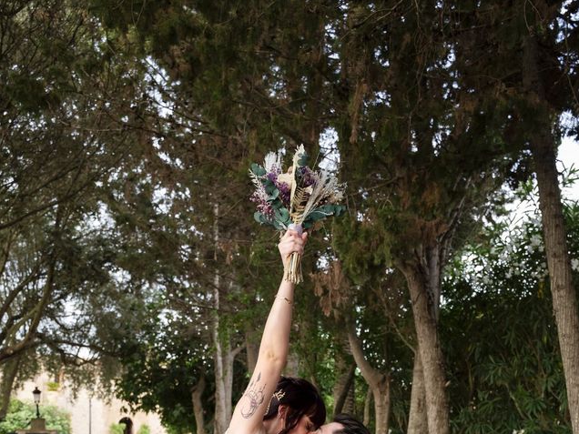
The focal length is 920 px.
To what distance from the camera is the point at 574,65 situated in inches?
391

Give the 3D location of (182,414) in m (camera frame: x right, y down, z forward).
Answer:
(-3.01, 5.57, 25.97)

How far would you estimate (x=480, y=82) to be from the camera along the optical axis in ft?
32.1

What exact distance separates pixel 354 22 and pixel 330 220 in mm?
2826

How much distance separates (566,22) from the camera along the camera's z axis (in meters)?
9.10

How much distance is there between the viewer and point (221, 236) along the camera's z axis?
58.4ft

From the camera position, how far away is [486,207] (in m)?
15.9

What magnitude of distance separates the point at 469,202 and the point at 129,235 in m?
8.13

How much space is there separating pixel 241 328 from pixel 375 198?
23.4 feet

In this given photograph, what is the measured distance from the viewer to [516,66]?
1015 cm

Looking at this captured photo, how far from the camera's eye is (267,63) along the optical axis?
11718 millimetres

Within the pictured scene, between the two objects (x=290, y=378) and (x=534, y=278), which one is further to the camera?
(x=534, y=278)

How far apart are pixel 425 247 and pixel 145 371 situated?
572 inches

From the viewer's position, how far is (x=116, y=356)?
77.9 ft

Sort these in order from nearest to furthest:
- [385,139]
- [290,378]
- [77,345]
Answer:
1. [290,378]
2. [385,139]
3. [77,345]

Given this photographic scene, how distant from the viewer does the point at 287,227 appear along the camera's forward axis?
11.8ft

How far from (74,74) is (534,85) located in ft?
23.1

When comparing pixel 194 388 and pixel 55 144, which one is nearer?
pixel 55 144

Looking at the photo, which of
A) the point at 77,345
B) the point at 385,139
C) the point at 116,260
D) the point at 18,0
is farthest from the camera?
the point at 77,345

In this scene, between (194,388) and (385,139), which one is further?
(194,388)

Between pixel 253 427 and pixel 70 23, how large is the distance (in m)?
11.7

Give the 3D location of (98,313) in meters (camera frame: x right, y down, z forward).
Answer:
(-4.76, 2.41, 23.01)

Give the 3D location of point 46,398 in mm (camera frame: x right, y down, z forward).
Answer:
(-15158, 11319, 57614)
